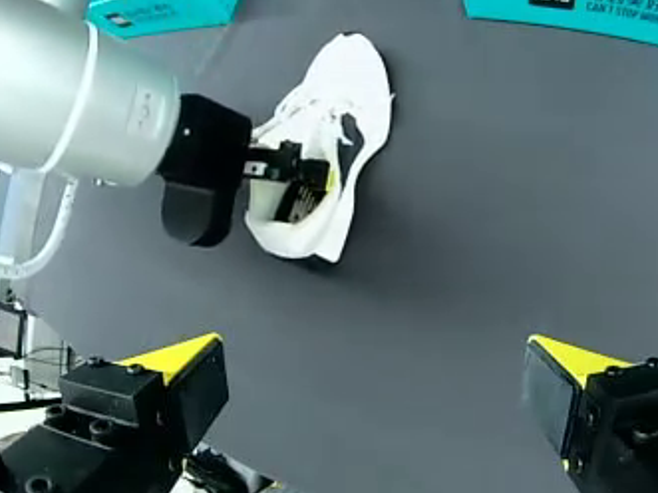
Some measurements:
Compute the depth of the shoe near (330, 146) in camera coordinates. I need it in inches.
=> Approximately 18 inches
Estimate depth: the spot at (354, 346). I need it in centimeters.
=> Approximately 48 centimeters
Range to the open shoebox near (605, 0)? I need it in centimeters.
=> Approximately 32 centimeters
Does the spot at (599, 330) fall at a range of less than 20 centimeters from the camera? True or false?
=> False
